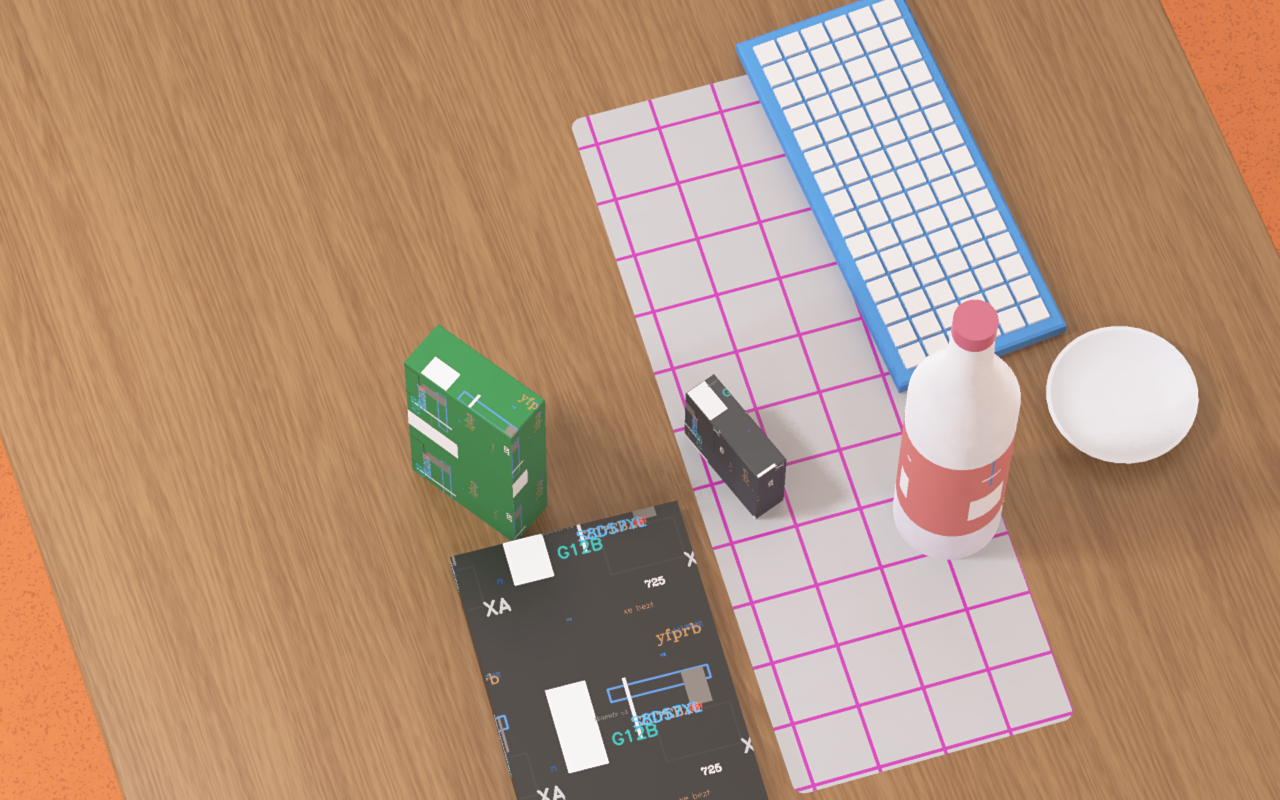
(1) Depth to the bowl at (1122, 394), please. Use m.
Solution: The bowl at (1122, 394) lies at roughly 3.60 m from the camera.
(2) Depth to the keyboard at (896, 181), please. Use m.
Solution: The keyboard at (896, 181) lies at roughly 3.65 m from the camera.
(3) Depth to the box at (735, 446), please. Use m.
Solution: The box at (735, 446) lies at roughly 3.50 m from the camera.
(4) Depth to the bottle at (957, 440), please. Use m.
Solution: The bottle at (957, 440) lies at roughly 3.37 m from the camera.
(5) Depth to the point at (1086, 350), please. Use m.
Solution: The point at (1086, 350) lies at roughly 3.60 m from the camera.
